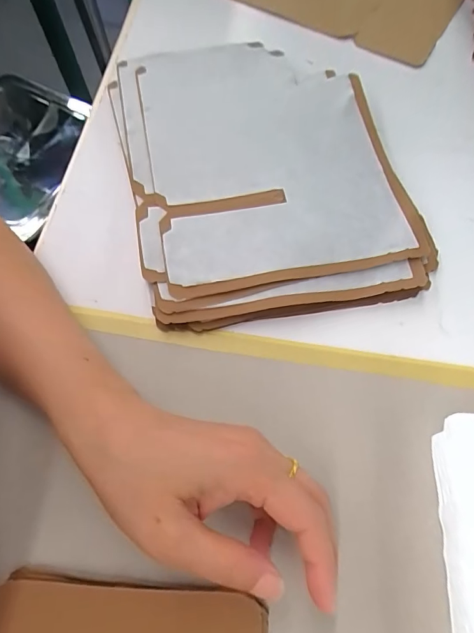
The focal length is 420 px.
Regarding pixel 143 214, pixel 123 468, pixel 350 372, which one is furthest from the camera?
pixel 143 214

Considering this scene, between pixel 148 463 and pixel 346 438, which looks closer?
pixel 148 463

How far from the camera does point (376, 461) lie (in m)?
0.265

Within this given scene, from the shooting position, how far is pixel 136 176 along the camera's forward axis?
0.329m

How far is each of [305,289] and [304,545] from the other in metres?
0.161

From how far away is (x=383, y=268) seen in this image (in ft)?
1.000

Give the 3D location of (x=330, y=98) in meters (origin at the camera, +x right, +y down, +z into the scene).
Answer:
(0.082, -0.191, 0.372)

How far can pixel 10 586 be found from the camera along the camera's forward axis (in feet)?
0.737

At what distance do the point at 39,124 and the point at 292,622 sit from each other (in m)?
0.799

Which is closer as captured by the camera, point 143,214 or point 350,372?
point 350,372

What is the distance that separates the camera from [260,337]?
0.293 meters

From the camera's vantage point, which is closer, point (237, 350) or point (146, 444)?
point (146, 444)

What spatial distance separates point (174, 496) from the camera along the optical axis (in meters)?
0.189

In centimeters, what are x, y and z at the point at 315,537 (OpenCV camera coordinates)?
(3.6, 10.2, 19.7)

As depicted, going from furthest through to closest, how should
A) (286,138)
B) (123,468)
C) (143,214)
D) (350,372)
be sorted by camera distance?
(286,138) > (143,214) > (350,372) > (123,468)

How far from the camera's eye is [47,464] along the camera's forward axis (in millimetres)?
252

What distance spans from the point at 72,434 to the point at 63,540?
81mm

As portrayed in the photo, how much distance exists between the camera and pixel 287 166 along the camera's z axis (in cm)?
34.0

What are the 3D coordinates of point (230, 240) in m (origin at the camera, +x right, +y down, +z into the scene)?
(-0.004, -0.055, 0.310)

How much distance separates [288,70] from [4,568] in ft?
1.416

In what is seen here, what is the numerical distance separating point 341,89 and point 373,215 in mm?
136

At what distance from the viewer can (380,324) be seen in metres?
0.306

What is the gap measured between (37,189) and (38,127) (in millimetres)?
146
